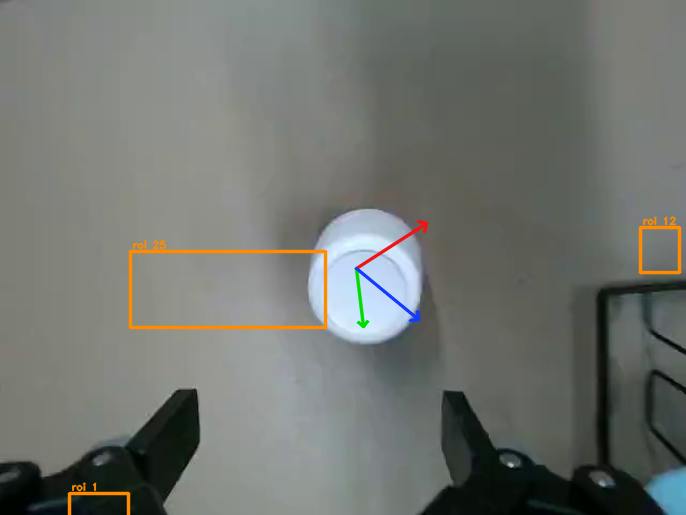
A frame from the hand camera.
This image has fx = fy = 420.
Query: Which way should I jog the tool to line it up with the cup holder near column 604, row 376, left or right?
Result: right
